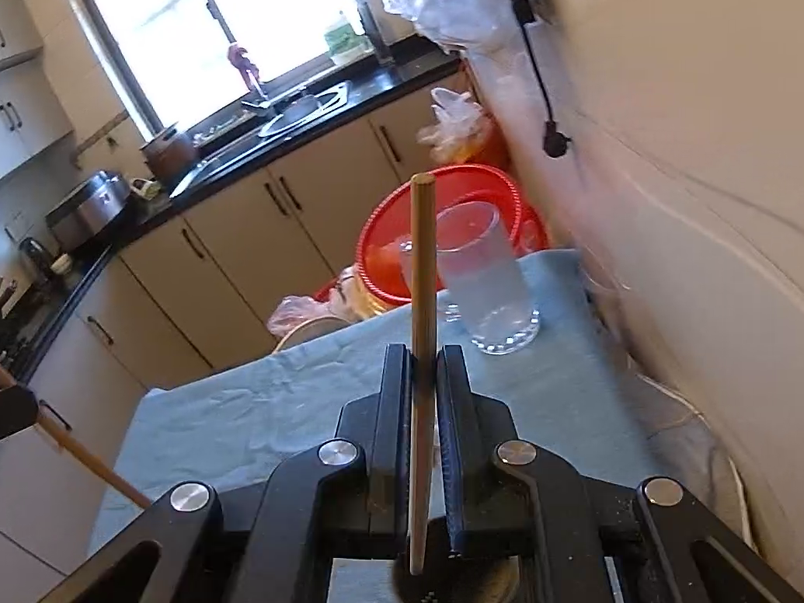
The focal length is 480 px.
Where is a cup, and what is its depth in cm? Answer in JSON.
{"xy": [478, 266], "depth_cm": 44.9}
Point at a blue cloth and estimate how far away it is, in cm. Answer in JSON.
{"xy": [223, 431], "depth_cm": 56.9}
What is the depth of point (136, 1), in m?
1.712
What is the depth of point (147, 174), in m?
1.954
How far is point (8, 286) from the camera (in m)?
1.017
